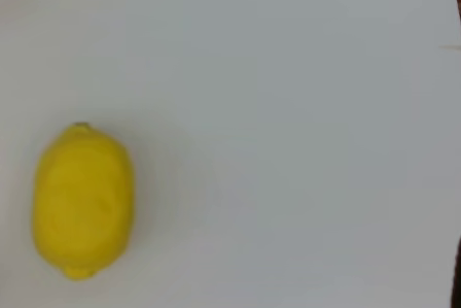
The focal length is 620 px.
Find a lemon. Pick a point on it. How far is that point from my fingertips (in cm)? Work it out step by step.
Where the fingertips would meet: at (215, 269), depth ≈ 12.0 cm
Lemon: at (83, 202), depth ≈ 33.6 cm
Forward = object depth − fingertip depth = 33.6 − 12.0 = 21.6 cm
Right of the fingertips ≈ -6.2 cm
Down from the fingertips ≈ 1.9 cm
Straight-line distance = √(forward² + right² + down²) = √(21.6² + (-6.2)² + 1.9²) = 22.6 cm
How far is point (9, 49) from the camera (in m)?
0.414
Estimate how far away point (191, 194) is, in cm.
40.8
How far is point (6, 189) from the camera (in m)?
0.388
